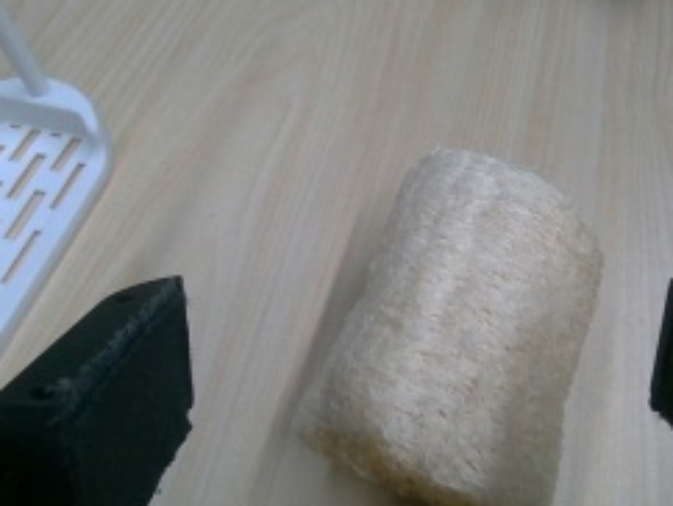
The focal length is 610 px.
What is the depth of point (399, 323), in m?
0.13
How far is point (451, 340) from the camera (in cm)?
12.9
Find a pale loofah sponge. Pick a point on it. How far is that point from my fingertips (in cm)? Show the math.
Where the fingertips would meet: pixel (421, 312), depth ≈ 11.4 cm
Pale loofah sponge: pixel (438, 393), depth ≈ 12.4 cm
Ahead = object depth - fingertip depth = 12.4 - 11.4 = 1.0 cm
Right of the fingertips ≈ 0.4 cm
Down from the fingertips ≈ 1.7 cm
Total distance = sqrt(ahead^2 + right^2 + down^2) = sqrt(1.0^2 + 0.4^2 + 1.7^2) = 2.0 cm
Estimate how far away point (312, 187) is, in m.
0.23
